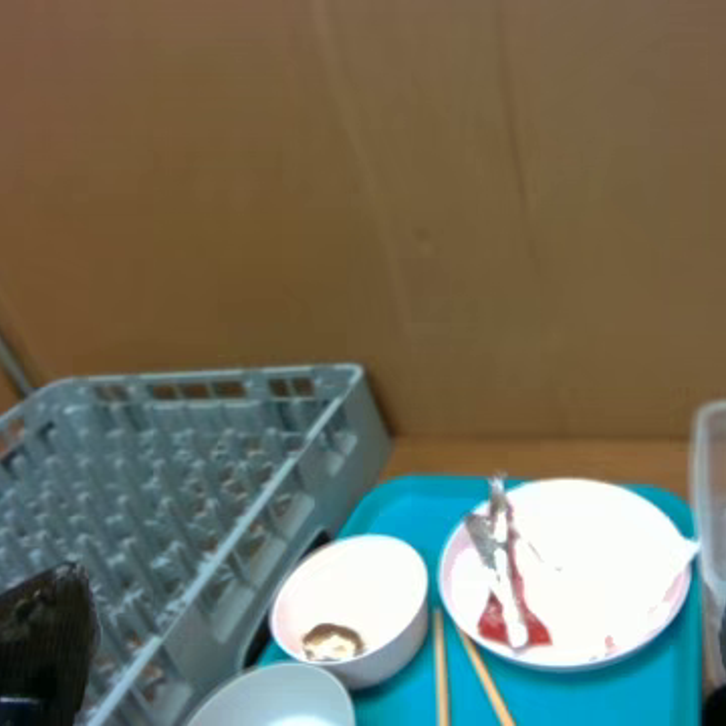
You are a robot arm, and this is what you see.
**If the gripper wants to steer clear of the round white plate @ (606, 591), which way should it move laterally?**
left

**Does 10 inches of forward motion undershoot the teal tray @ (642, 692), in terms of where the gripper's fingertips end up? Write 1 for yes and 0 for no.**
0

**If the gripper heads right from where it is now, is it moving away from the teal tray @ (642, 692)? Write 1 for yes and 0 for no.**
0

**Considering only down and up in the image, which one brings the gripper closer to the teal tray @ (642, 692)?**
down

